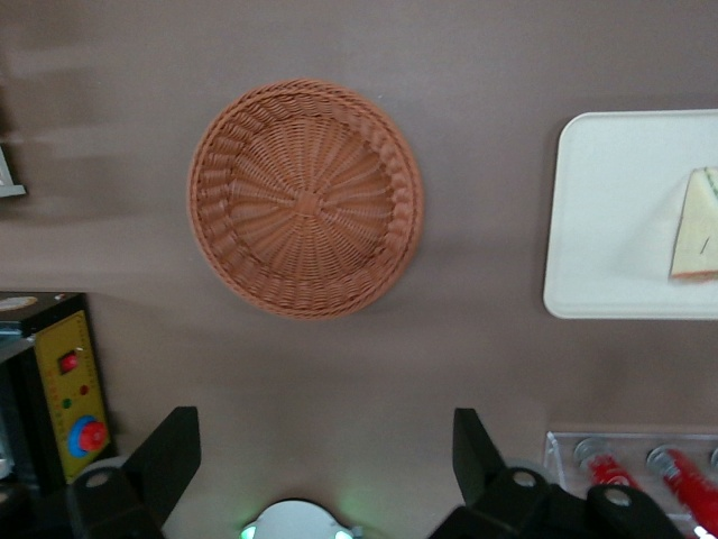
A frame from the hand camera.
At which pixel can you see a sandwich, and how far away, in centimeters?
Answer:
695,228, 55 cm
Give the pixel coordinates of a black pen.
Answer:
The camera can't see the black pen from here.
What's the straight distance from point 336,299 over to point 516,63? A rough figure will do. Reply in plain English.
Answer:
Between point 336,299 and point 516,63, the distance is 37 cm.
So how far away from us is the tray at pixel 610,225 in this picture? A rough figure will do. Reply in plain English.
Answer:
The tray at pixel 610,225 has a depth from the camera of 56 cm.
